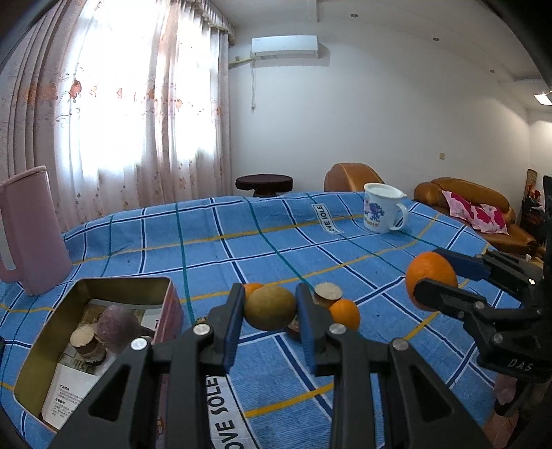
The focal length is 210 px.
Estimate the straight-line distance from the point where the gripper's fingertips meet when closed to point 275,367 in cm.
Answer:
8.8

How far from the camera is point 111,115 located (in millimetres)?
784

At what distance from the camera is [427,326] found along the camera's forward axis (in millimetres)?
178

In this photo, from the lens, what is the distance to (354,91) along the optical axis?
1949 millimetres

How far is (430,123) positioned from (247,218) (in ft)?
9.817

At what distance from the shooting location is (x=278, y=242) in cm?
38.7

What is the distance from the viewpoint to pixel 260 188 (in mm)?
2096

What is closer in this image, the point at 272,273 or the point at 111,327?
the point at 111,327

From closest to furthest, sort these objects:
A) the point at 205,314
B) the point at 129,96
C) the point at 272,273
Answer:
the point at 205,314
the point at 272,273
the point at 129,96

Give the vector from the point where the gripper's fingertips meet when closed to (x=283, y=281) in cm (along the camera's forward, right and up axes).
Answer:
(15.1, 1.9, -2.7)

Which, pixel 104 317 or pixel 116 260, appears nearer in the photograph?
pixel 104 317

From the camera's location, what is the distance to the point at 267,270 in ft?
1.005

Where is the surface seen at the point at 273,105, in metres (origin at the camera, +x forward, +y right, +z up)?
(2.198, 0.043, 1.582)

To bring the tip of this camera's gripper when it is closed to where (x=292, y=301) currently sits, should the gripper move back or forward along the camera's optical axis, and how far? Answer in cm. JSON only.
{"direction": "back", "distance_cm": 2.4}

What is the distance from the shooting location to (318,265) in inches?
12.57

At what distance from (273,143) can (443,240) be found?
2.366m

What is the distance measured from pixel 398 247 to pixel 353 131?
232.7 centimetres

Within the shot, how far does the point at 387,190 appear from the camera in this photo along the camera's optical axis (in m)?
0.437

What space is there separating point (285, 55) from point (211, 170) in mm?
1696

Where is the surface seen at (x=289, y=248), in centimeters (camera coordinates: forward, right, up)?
(36.9, 3.5, -2.1)

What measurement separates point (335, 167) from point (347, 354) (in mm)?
1794

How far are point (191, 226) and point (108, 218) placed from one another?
201mm

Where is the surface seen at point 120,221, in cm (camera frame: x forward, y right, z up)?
(36.0, -31.1, 3.1)

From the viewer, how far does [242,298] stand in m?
0.106

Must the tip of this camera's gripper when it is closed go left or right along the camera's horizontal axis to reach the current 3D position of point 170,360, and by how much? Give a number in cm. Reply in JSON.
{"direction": "left", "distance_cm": 3.7}

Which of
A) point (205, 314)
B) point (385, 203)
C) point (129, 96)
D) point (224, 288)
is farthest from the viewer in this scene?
point (129, 96)

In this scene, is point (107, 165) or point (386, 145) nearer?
point (107, 165)
